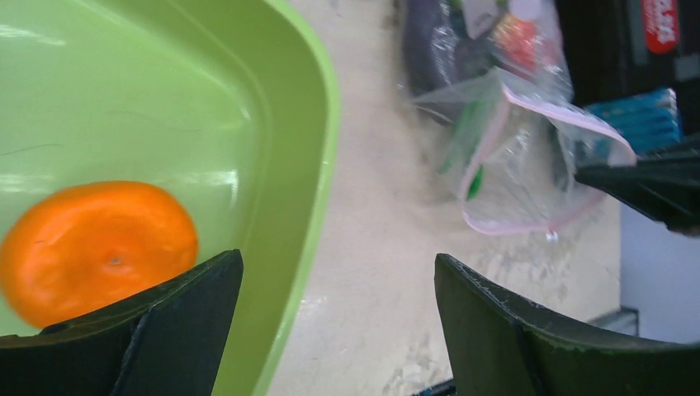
For alignment with the orange fruit @ (x=103, y=242), the direction of travel is left.
Depth-wise, along the approach, the orange fruit @ (x=103, y=242) lies in front of the fingers by 1.5 cm.
